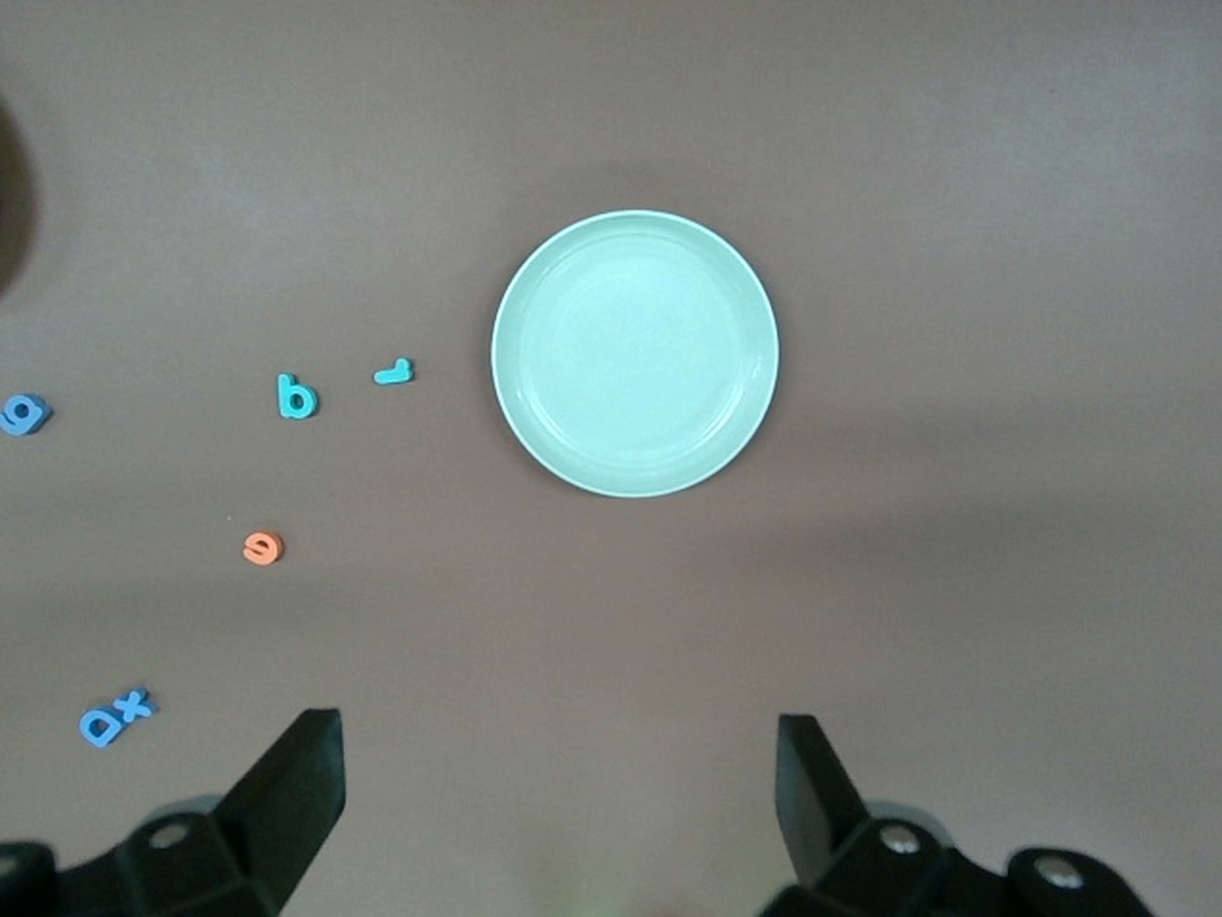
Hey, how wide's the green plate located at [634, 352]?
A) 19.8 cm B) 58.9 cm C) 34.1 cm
A

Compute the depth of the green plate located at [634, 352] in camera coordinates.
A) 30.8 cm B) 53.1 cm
B

